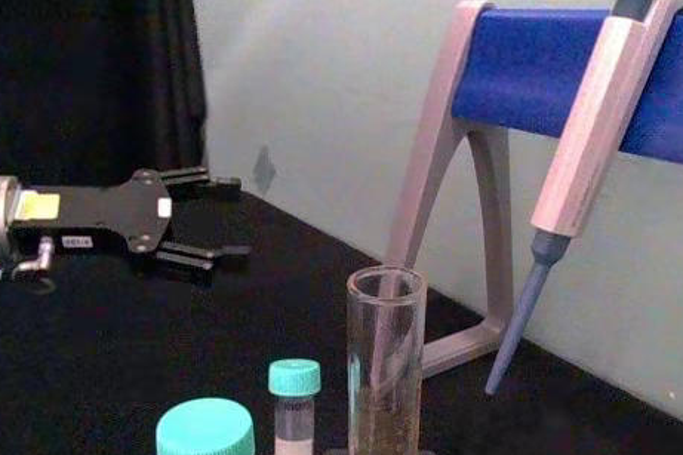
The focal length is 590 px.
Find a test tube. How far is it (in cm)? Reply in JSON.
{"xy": [391, 365], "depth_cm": 12.0}
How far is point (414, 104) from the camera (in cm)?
58.7
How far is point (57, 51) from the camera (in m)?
0.865
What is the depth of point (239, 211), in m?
0.847
